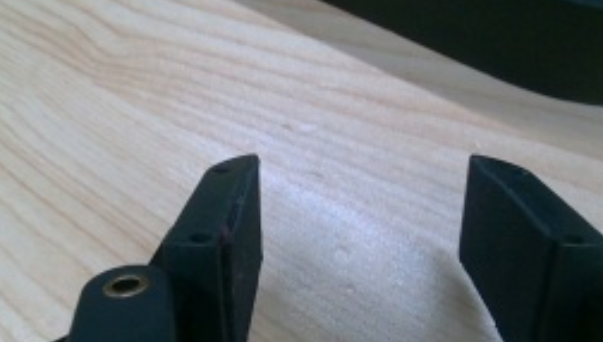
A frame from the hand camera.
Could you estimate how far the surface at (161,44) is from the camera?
157 mm
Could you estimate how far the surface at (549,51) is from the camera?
123 mm
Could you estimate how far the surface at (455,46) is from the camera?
140 mm
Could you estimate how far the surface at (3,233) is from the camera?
126 mm
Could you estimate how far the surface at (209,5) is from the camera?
164 mm
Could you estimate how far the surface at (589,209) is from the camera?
117 mm
